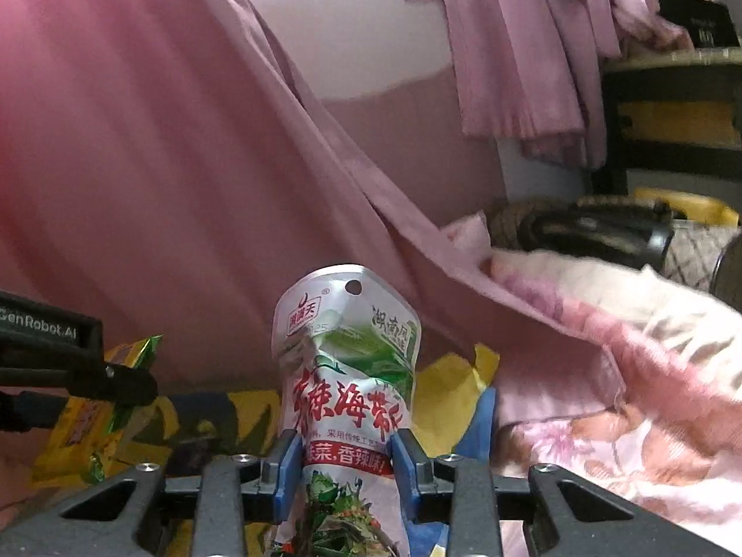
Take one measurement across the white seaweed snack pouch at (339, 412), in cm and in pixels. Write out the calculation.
True span: about 4.5 cm
Edge pixels: (282, 412), (410, 412)
Span in pixels = 410 - 282 = 128 px
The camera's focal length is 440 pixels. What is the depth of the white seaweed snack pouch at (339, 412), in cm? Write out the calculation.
Distance = focal length * true span / span in pixels = 440 * 4.5 / 128 = 15.5 cm
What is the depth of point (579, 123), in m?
0.476
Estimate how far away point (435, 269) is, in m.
0.346
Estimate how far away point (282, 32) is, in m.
0.452
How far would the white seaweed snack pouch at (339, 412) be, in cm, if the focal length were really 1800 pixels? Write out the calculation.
Distance = focal length * true span / span in pixels = 1800 * 4.5 / 128 = 63.3 cm
